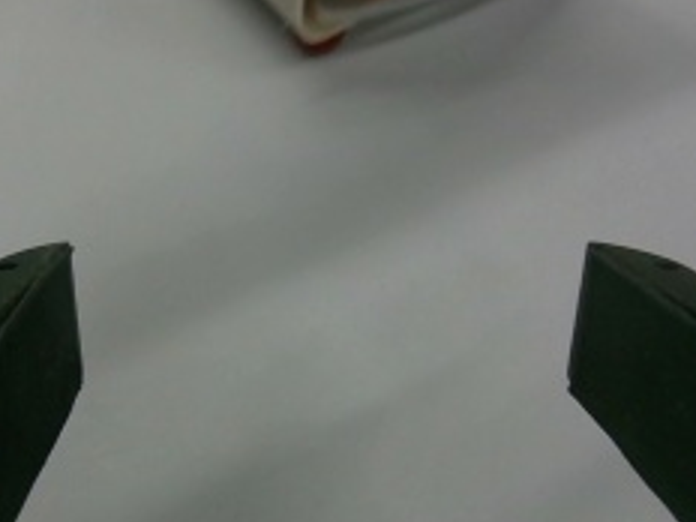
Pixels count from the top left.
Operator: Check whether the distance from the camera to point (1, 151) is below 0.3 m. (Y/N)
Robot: Y.
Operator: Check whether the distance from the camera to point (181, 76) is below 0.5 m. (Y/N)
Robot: Y.
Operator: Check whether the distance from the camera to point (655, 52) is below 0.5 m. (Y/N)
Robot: Y.
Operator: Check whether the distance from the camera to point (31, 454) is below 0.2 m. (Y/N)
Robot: Y.
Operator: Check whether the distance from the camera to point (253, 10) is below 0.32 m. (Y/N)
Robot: Y.
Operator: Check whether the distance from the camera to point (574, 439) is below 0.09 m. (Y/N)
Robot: N.
